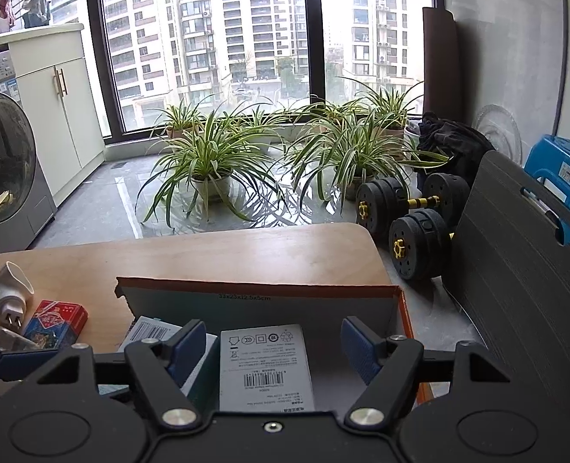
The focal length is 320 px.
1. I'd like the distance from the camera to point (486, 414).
Point (486, 414) has a depth from the camera of 0.048 m.
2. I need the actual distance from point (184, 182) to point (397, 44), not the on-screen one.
Taking depth into account, point (184, 182) and point (397, 44) are 1.356 m apart.
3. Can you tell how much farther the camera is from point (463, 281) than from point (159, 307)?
Point (463, 281) is more remote from the camera than point (159, 307) by 0.455 m.
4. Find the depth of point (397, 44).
In this image, the depth of point (397, 44) is roughly 1.485 m.
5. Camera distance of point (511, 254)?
Looking through the camera, point (511, 254) is about 0.542 m away.
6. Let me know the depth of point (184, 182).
The camera sees point (184, 182) at a depth of 1.141 m.
